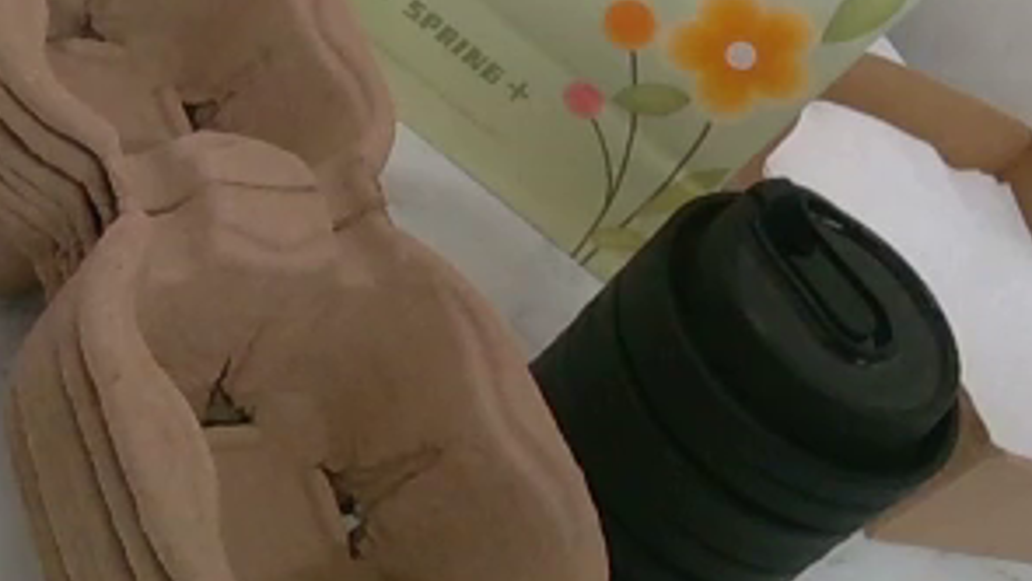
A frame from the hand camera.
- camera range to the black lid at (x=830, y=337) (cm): 32.8
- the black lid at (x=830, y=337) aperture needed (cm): 7.1
